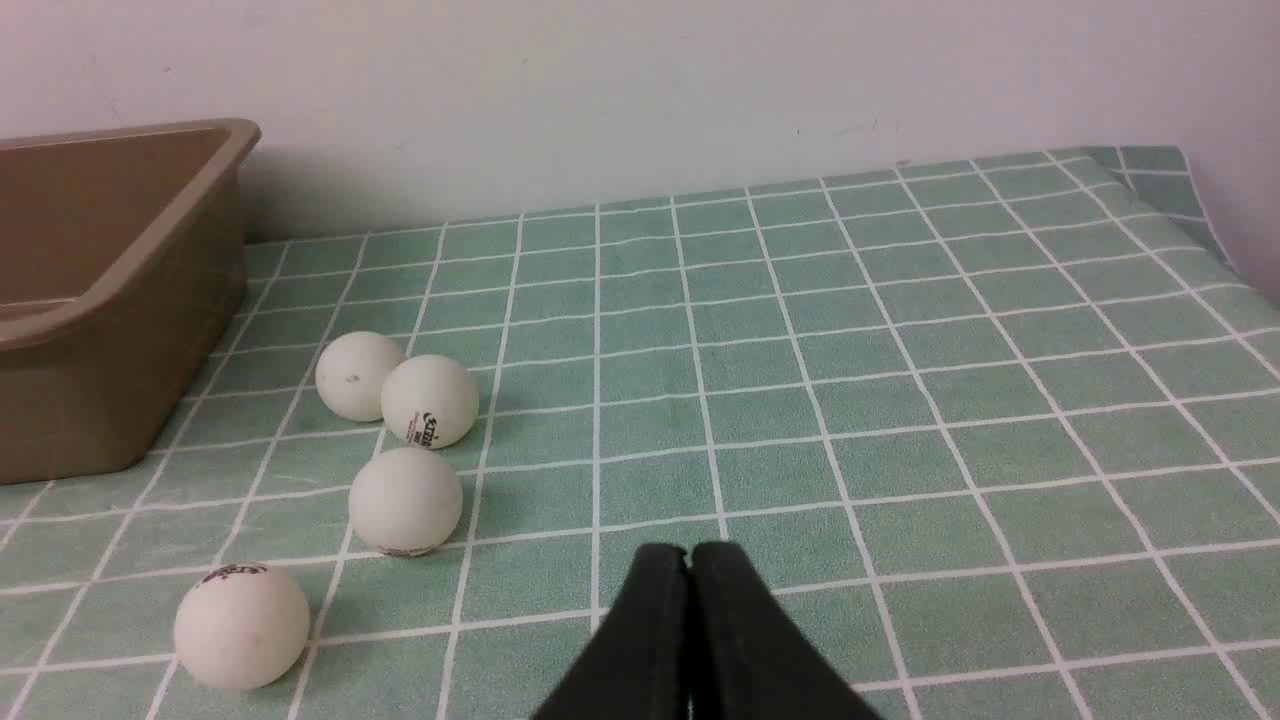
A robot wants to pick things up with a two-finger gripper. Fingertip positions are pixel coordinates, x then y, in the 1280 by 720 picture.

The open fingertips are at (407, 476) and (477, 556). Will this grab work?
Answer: Yes

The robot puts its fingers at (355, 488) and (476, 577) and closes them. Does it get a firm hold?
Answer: Yes

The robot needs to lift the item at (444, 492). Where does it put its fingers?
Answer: [[329, 558], [494, 499]]

